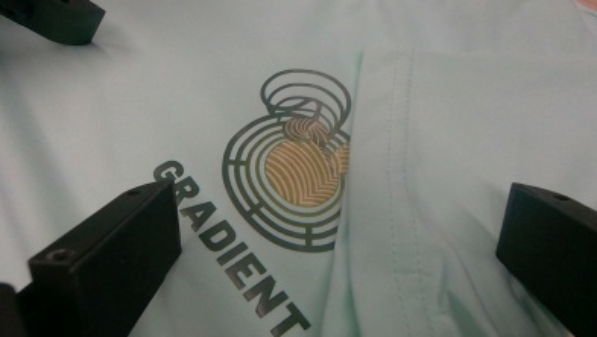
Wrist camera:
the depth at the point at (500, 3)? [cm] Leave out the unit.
14.4
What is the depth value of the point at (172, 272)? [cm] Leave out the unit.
7.9
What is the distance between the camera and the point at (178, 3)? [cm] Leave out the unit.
13.6
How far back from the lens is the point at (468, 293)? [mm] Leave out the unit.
77
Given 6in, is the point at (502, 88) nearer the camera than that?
Yes
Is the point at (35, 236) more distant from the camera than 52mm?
Yes
